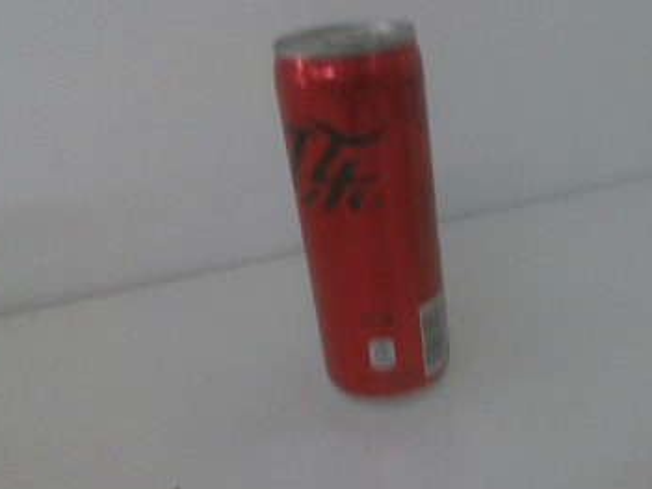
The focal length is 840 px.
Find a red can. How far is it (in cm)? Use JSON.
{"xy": [348, 66], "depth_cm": 27.5}
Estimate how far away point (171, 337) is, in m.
0.438
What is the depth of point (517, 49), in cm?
49.4
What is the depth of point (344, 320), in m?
0.330
